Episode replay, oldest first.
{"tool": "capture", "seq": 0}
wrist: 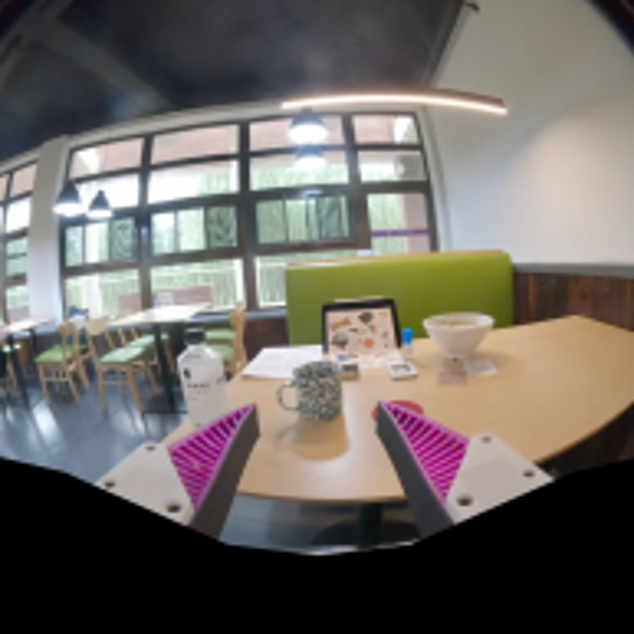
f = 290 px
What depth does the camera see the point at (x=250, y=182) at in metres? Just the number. 3.15
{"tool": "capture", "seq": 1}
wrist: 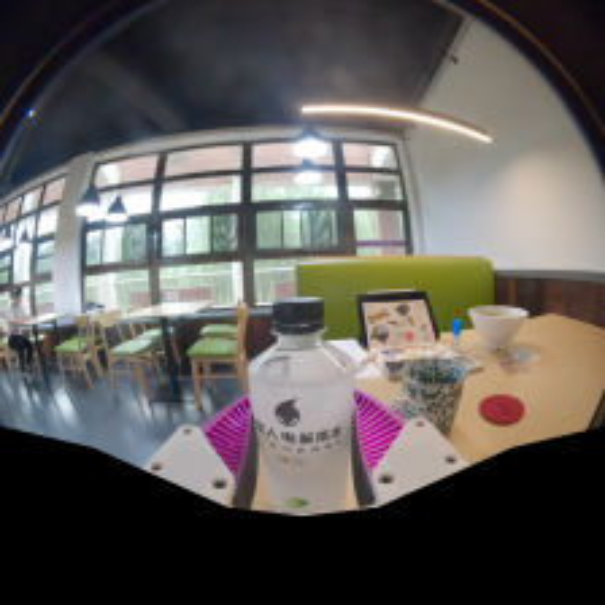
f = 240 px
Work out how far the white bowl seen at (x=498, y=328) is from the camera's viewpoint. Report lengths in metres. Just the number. 0.43
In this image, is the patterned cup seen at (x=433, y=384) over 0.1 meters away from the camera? Yes
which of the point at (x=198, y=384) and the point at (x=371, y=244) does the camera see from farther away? point at (x=371, y=244)
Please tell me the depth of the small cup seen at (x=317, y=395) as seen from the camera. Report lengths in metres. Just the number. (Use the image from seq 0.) 0.48
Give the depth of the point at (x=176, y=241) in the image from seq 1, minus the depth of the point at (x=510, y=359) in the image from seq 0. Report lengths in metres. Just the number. 2.22
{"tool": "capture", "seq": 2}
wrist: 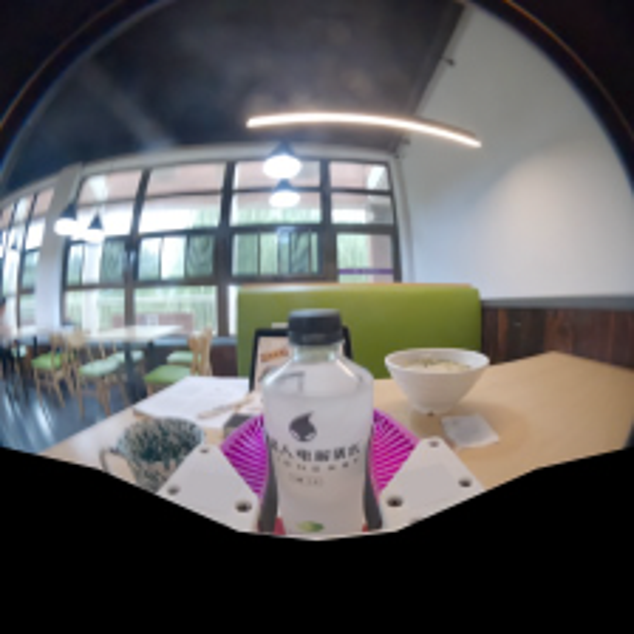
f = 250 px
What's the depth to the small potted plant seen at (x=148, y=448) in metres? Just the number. 0.18
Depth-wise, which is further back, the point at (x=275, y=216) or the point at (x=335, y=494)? point at (x=275, y=216)
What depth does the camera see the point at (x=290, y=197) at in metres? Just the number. 2.25
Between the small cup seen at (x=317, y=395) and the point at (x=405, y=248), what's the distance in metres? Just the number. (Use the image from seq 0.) 3.20
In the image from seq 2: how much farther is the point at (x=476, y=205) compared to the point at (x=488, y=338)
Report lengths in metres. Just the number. 0.22
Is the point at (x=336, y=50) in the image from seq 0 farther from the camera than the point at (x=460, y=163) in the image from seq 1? Yes
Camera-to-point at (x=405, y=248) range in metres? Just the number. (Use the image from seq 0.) 3.33
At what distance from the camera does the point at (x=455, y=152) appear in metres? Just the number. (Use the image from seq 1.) 1.59
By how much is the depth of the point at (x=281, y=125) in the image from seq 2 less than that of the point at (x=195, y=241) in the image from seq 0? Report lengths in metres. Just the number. 0.75
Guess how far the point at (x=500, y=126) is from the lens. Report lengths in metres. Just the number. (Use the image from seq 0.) 1.36
